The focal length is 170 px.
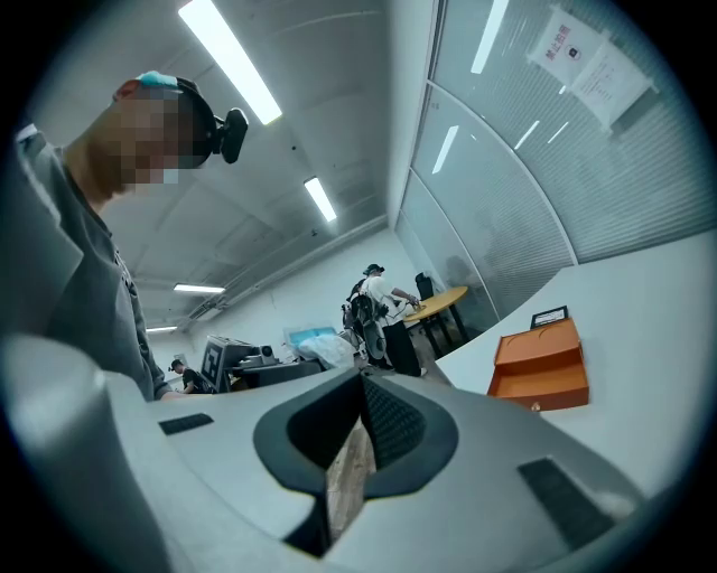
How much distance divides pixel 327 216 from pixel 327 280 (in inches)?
69.27

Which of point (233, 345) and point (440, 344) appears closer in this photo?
point (233, 345)

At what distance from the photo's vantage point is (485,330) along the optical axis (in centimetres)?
195.7

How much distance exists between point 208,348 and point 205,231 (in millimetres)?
3964

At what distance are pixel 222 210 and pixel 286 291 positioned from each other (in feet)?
8.231

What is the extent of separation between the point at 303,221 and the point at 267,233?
0.927 meters

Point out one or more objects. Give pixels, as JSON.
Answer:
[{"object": "box", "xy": [541, 364]}]

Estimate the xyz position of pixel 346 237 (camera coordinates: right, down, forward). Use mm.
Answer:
(-313, -1105, 3967)

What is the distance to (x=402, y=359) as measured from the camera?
1815mm

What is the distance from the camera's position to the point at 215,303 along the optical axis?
159.01 inches

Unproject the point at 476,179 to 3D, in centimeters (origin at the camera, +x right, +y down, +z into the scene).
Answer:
(93.7, -83.5, 106.5)

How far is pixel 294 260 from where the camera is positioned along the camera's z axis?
4394 mm

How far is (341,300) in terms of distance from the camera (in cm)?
417.3

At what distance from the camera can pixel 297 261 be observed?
3.958 metres

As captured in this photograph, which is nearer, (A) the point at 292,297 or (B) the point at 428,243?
(B) the point at 428,243

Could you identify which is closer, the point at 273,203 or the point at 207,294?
the point at 273,203

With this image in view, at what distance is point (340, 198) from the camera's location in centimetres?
374.5

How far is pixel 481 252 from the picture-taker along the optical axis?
1.469m
